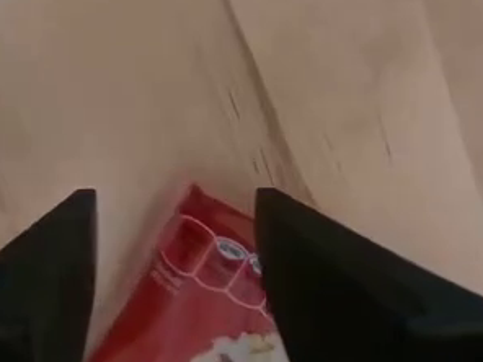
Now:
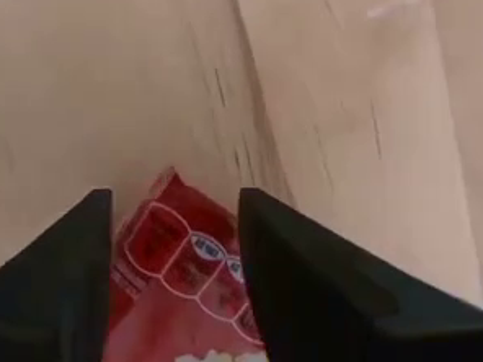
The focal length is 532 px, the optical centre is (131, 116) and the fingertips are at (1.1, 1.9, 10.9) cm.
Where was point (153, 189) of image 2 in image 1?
[179, 202]
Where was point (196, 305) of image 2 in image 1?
[226, 297]
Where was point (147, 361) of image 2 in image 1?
[190, 342]
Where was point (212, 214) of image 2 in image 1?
[234, 221]
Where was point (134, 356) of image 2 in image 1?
[178, 339]
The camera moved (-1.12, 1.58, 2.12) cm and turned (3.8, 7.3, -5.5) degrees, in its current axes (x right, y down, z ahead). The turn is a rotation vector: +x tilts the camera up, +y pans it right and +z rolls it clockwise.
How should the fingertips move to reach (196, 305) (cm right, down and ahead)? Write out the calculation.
In image 1: (226, 297)
Lens distortion: small
Without the rotation = (226, 297) rotated by (-3.8, -7.3, 5.5) degrees = (139, 340)
Disparity in x = 139 − 196 = -57 px
Pixels from centre = 139 − 131 = 8 px
Depth = (focal length × move right − pixels from centre × move ahead) ÷ disparity = (532 × (-1.12) − 8 × 2.12) ÷ (-57) = (-595.84 − 16.96) ÷ (-57) = -612.8 ÷ (-57) = 10.8 cm
Right of the camera = (x − centre x) × depth ÷ focal length = (196 − 131) × 10.8 ÷ 532 = 1.3 cm
Down from the camera = (y − centre y) × depth ÷ focal length = (305 − 116) × 10.8 ÷ 532 = 3.8 cm
From the fingertips = (right, down, depth) − fingertips = (1.3, 3.8, 10.8) − (1.1, 1.9, 10.9) = (0.2, 1.9, -0.1) cm
Would closing now pinch that exact spot? no
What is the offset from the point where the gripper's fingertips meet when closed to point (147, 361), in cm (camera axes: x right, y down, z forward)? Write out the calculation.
In image 1: (190, 342)
Lens distortion: small
Without the rotation = (190, 342) rotated by (-3.8, -7.3, 5.5) degrees = (99, 386)
Disparity in x = 99 − 147 = -48 px
Pixels from centre = 99 − 131 = -32 px
Depth = (focal length × move right − pixels from centre × move ahead) ÷ disparity = (532 × (-1.12) − (-32) × 2.12) ÷ (-48) = (-595.84 − (-67.84)) ÷ (-48) = -528 ÷ (-48) = 11.0 cm
Right of the camera = (x − centre x) × depth ÷ focal length = (147 − 131) × 11.0 ÷ 532 = 0.3 cm
Down from the camera = (y − centre y) × depth ÷ focal length = (361 − 116) × 11.0 ÷ 532 = 5.1 cm
From the fingertips = (right, down, depth) − fingertips = (0.3, 5.1, 11.0) − (1.1, 1.9, 10.9) = (-0.8, 3.2, 0.1) cm
Would closing now pinch that exact spot? no
